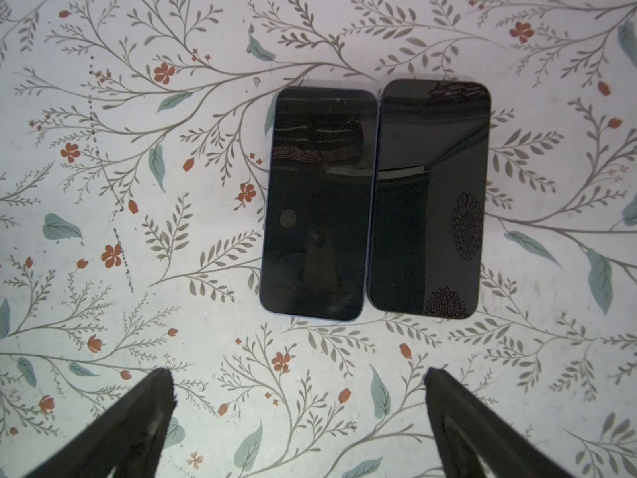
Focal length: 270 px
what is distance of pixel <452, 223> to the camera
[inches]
~7.3 inches
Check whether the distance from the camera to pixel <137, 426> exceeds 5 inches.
No
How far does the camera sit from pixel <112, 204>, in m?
~0.189 meters
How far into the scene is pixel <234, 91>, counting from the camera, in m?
~0.195 meters
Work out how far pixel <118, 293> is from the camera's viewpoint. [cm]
~18.7 centimeters
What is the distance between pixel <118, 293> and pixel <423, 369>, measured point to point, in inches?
~8.8 inches
